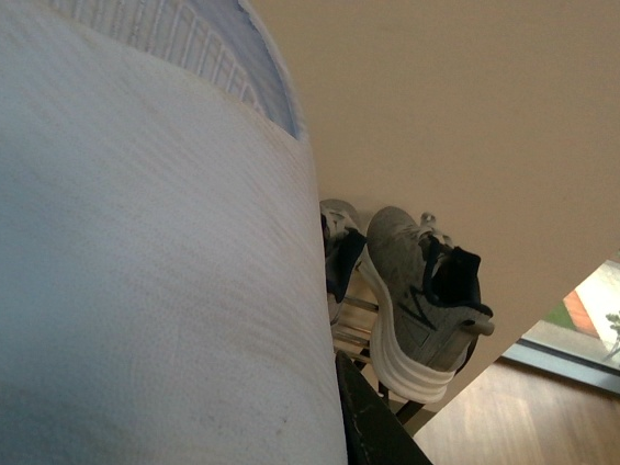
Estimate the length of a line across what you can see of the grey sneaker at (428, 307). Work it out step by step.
True size ≈ 15.3 cm
Opposite edges: (418, 224), (439, 399)
Apparent size = sqrt((439 - 418)^2 + (399 - 224)^2) = 176 px
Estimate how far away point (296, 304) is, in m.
0.071
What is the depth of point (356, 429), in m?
0.069
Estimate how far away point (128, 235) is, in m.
0.061
